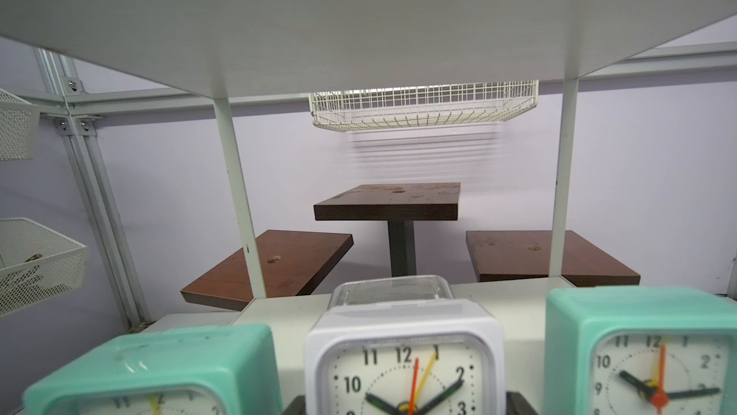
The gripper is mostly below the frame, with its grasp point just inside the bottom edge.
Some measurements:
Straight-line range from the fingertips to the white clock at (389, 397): 2.5 centimeters.
